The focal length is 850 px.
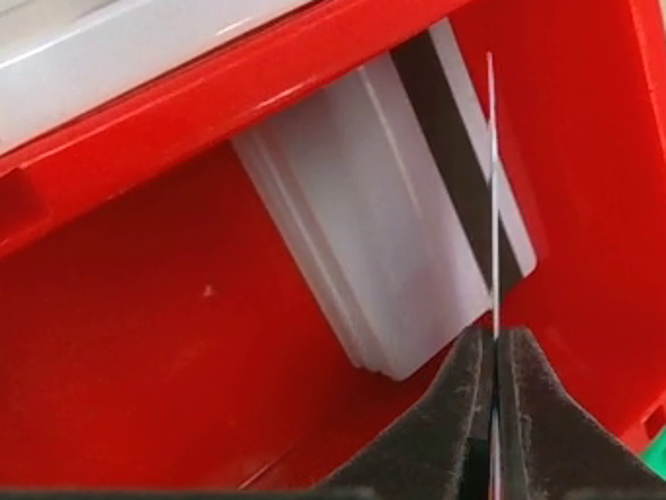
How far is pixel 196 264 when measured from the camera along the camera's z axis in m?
0.207

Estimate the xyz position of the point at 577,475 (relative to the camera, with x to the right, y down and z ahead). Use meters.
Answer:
(0.023, 0.022, 0.079)

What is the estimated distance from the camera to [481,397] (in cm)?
10.5

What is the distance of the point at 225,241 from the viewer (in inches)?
8.28

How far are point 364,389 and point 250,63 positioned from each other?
0.132 meters

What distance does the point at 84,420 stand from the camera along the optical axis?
201 millimetres

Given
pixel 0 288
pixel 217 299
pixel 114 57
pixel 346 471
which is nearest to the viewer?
pixel 346 471

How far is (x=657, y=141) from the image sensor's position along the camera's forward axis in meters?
0.171

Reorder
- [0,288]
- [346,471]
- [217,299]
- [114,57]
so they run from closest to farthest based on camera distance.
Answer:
[346,471], [114,57], [0,288], [217,299]

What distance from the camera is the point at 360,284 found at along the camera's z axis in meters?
0.210

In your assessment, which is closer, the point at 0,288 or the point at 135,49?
the point at 135,49

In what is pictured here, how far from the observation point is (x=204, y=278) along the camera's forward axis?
8.23 inches

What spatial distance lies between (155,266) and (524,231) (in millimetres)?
95

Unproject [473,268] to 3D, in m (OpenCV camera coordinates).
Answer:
(0.038, 0.005, 0.224)

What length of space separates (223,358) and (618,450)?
141mm

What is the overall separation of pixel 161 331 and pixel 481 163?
0.288ft

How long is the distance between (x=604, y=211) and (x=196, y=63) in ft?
0.369

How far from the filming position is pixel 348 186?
0.203 m

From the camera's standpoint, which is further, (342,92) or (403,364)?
(403,364)

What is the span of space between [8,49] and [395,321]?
0.419ft

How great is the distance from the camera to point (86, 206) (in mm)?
113

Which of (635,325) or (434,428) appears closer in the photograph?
(434,428)

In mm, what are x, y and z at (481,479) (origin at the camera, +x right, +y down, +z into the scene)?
(14, 22, 80)
